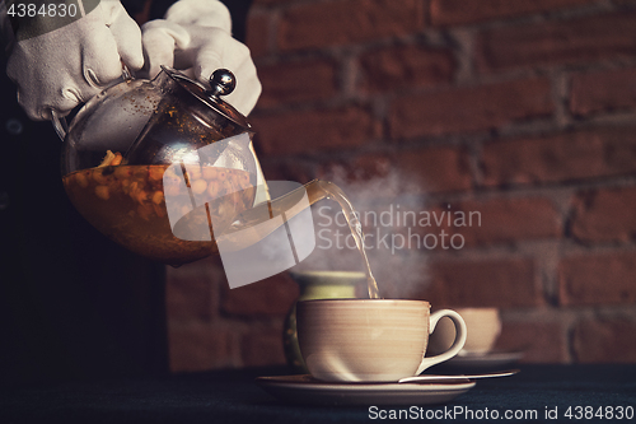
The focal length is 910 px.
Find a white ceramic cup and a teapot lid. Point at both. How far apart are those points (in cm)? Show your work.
White ceramic cup: at (370, 338), depth: about 65.0 cm
Teapot lid: at (213, 94), depth: about 71.3 cm
Difference in the image plane: about 21.7 cm
Depth difference = 71.3 - 65.0 = 6.3 cm
Distance = sqrt(difference in the image plane^2 + depth difference^2) = sqrt(21.7^2 + 6.3^2) = 22.6 cm
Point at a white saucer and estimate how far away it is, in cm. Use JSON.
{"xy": [360, 391], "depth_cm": 59.8}
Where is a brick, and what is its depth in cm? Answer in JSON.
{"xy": [470, 108], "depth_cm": 111.2}
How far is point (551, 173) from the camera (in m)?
1.063
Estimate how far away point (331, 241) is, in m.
1.167
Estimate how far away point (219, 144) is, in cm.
70.9
